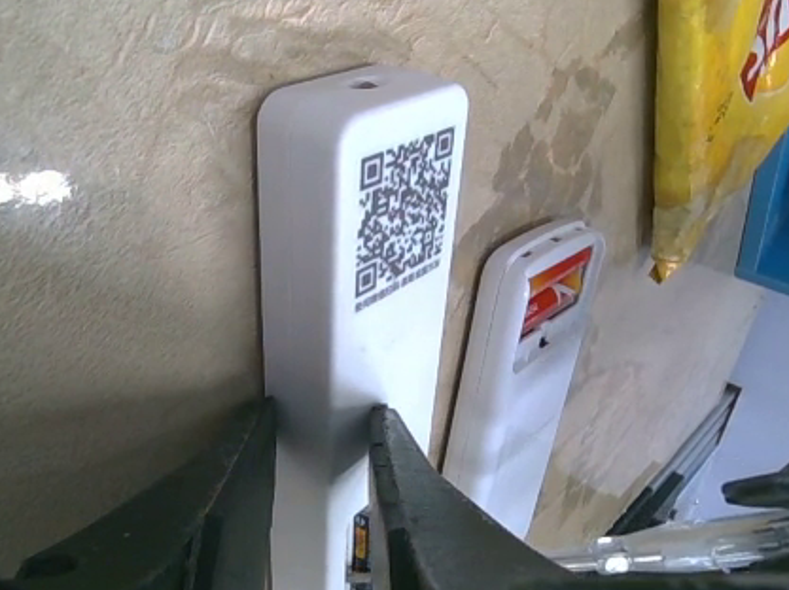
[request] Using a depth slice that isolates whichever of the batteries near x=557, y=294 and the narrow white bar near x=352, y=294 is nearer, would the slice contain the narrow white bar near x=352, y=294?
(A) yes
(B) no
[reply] (A) yes
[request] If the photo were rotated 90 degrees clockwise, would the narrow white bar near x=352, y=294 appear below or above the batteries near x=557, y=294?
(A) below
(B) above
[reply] (B) above
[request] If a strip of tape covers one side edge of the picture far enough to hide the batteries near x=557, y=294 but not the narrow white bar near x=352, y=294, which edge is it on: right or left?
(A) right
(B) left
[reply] (A) right
